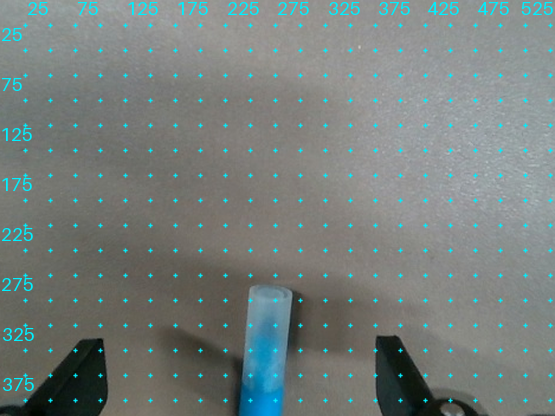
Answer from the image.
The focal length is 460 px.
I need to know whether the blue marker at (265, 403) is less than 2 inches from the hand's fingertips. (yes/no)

yes

